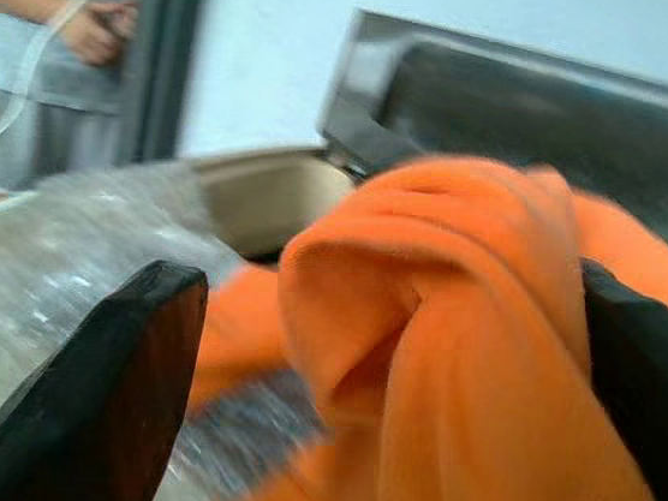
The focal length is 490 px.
What distance is the surface at 185,132 from the camera at? Use mm.
=> 805mm.
What distance is the surface at 392,120 from the camera at? Use mm.
=> 436mm.
What distance is the surface at 547,459 from the camera at? Use mm.
=> 63mm.
What distance is the surface at 654,487 from the camera at? Use mm.
=> 63mm.
